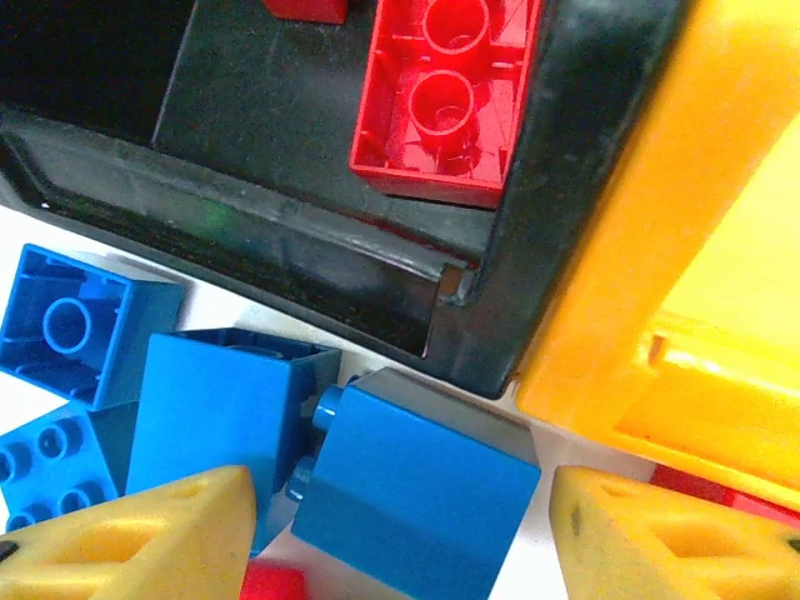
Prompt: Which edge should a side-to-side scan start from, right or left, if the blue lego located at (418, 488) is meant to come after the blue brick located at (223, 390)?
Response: left

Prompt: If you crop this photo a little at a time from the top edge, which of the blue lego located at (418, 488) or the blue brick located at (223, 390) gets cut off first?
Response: the blue brick

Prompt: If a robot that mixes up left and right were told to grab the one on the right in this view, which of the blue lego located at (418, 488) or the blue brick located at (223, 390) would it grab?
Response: the blue brick

